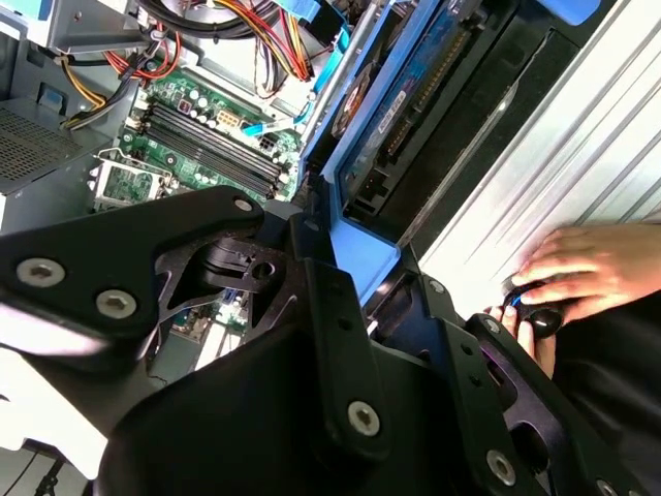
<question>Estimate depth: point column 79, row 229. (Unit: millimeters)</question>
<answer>The camera is 75 mm from point column 79, row 229.</answer>
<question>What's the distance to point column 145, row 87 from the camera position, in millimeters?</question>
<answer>About 363 mm.</answer>
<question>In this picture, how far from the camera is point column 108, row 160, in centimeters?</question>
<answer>Close to 37.6 cm.</answer>
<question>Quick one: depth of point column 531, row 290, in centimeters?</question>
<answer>About 45.0 cm from the camera.</answer>
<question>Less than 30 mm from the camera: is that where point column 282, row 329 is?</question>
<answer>no</answer>
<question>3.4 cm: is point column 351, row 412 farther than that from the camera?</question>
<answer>yes</answer>
